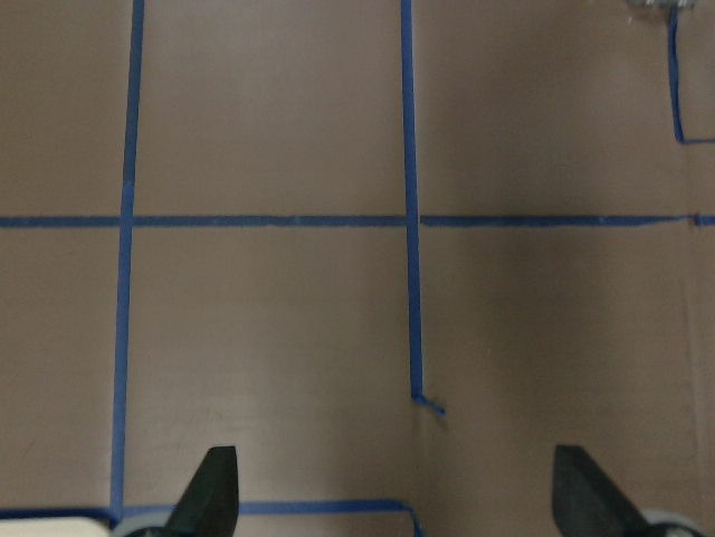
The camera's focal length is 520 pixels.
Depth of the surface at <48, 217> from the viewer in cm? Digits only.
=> 43.1
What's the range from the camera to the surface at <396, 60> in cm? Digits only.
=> 46.5
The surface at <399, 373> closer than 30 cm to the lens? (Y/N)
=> N
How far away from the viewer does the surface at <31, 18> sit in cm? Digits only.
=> 45.4
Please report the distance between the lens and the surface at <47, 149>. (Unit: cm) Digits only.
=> 43.9
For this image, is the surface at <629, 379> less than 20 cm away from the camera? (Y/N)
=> N
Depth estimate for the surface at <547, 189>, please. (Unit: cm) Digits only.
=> 45.6
